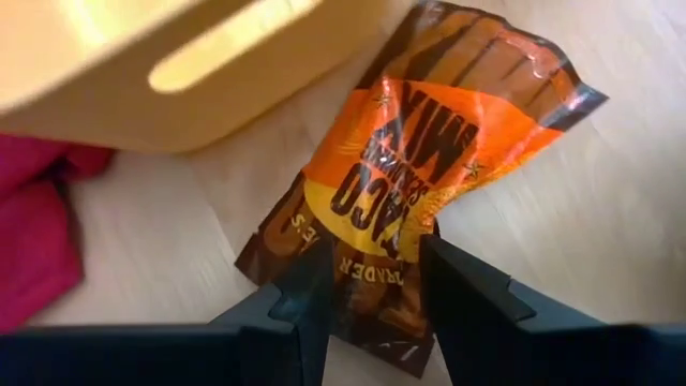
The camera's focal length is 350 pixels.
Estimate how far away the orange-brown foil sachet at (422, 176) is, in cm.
10.5
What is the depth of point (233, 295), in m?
0.12
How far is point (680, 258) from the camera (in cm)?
11.5
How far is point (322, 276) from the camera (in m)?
0.08
